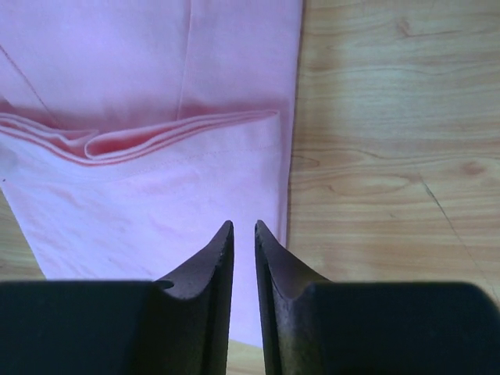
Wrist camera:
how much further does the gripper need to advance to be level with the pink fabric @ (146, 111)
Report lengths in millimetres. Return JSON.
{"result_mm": 67}
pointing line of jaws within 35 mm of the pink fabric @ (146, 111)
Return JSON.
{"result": false}
